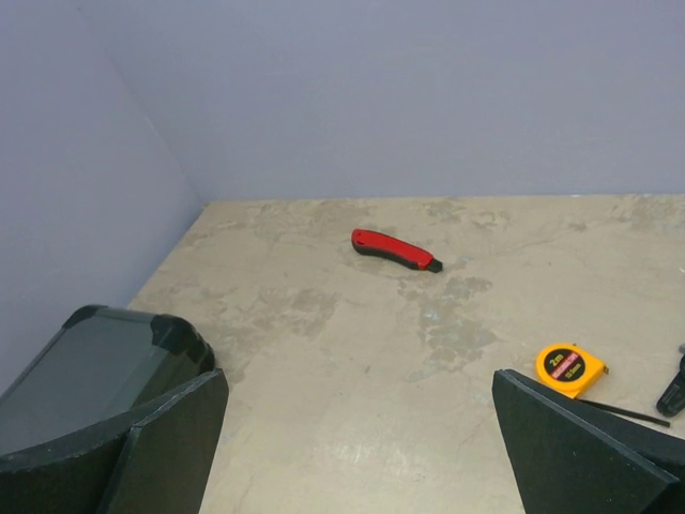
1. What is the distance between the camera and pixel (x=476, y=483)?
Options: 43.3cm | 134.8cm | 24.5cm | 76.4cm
43.3cm
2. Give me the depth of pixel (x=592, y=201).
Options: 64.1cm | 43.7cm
64.1cm
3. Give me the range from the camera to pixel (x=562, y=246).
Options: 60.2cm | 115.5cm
60.2cm
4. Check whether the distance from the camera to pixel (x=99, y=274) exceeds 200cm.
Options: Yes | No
No
